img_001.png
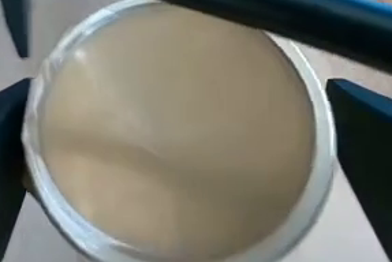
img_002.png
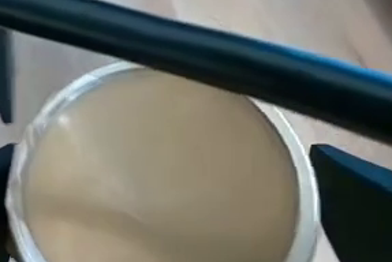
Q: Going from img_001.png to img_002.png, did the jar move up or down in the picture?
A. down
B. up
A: A
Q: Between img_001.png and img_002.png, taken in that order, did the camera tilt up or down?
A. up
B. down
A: A
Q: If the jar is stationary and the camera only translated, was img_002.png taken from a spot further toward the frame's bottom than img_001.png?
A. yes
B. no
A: B
